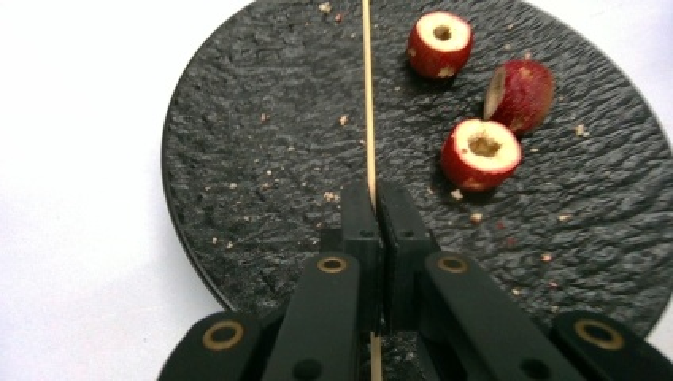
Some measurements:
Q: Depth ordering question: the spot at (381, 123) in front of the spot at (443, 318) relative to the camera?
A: No.
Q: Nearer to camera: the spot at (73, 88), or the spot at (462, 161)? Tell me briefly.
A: It's the spot at (462, 161).
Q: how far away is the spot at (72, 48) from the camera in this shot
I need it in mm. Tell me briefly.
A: Somewhere near 178 millimetres.
